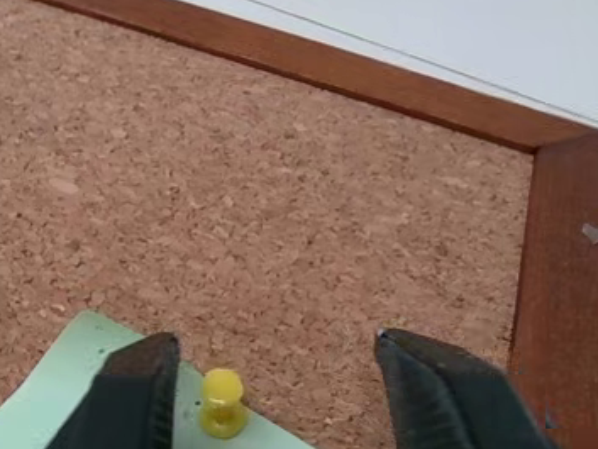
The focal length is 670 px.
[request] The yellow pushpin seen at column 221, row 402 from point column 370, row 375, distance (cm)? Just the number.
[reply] 3.3
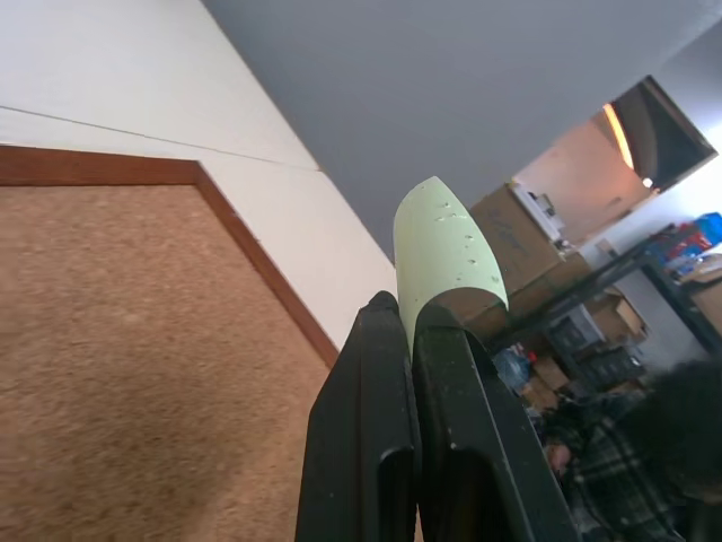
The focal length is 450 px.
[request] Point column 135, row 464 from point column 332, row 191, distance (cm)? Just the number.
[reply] 41.1
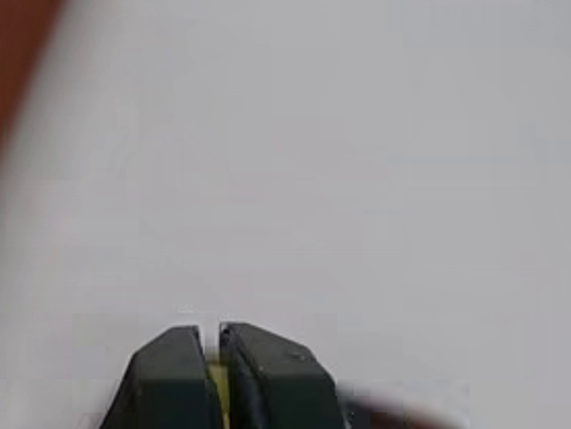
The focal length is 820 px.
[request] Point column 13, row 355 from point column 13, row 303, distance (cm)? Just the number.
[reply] 1.1
